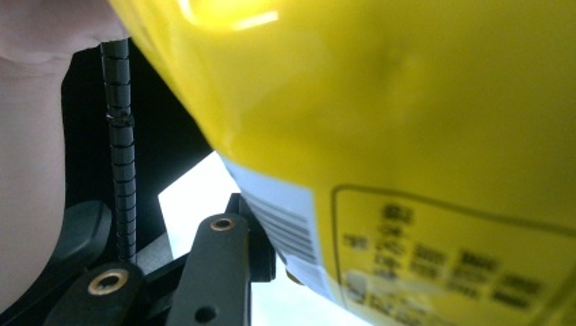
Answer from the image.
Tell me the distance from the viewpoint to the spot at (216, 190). 36.1cm.
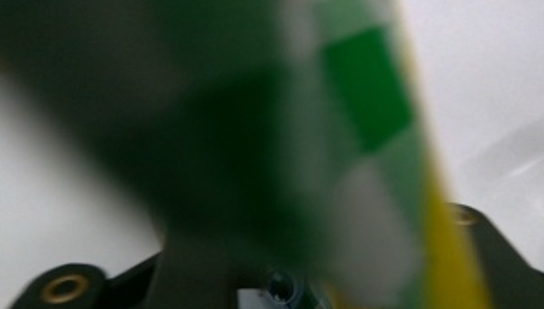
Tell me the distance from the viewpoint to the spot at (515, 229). 22.6cm.
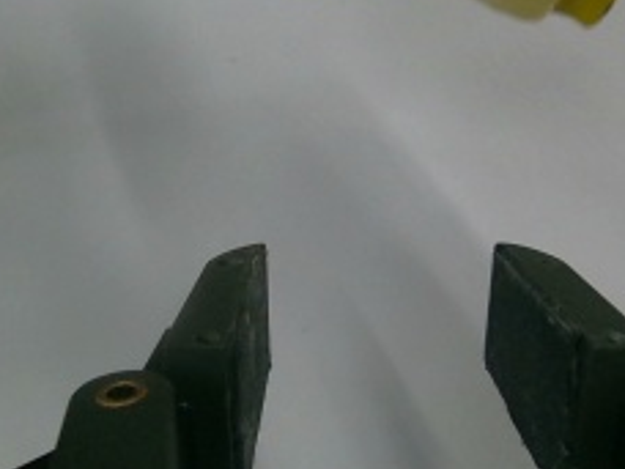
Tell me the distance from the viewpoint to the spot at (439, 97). 21.8cm.
